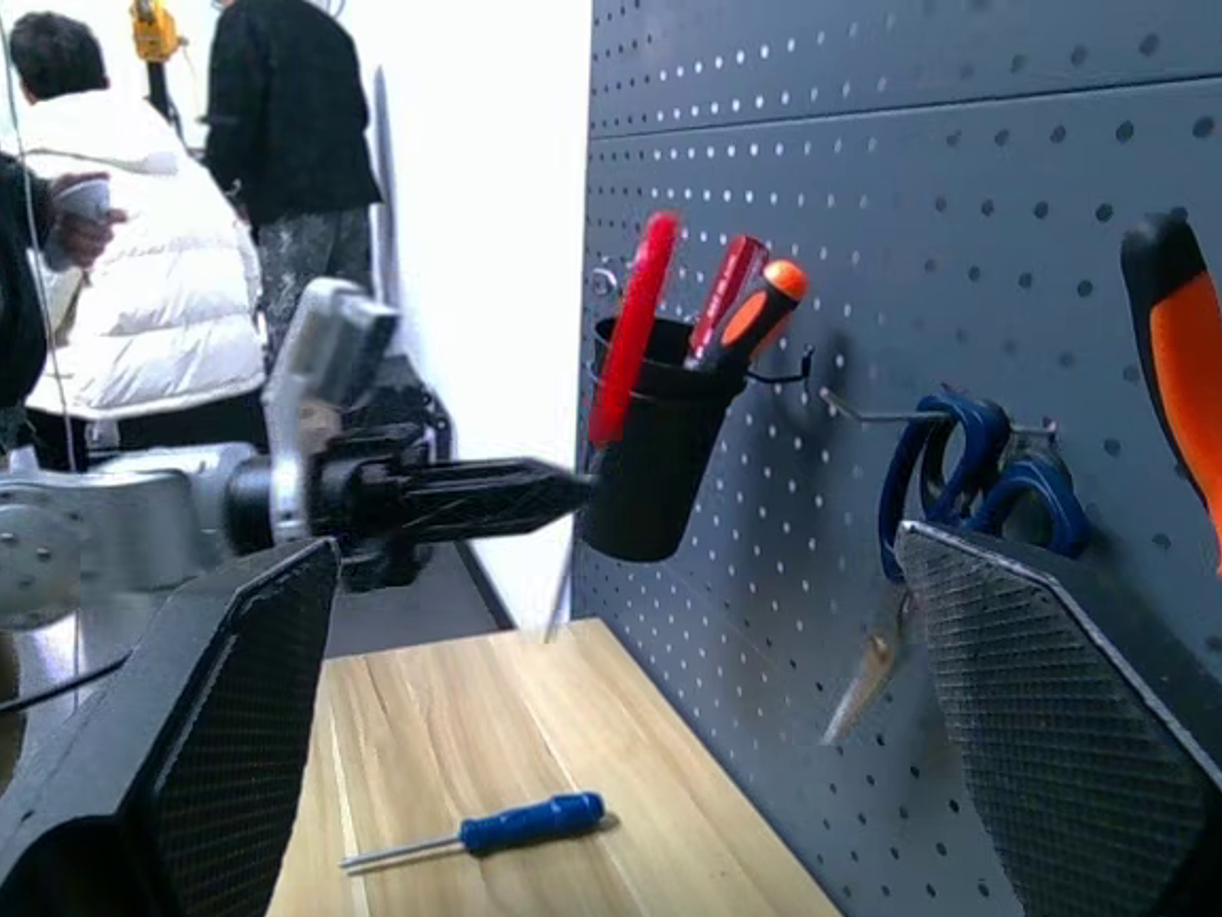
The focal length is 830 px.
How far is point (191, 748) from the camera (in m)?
0.064
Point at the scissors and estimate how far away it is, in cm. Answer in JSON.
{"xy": [990, 481], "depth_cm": 29.2}
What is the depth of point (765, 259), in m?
0.391
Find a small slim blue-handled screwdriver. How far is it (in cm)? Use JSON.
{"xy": [570, 814], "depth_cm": 48.8}
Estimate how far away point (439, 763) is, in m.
0.555
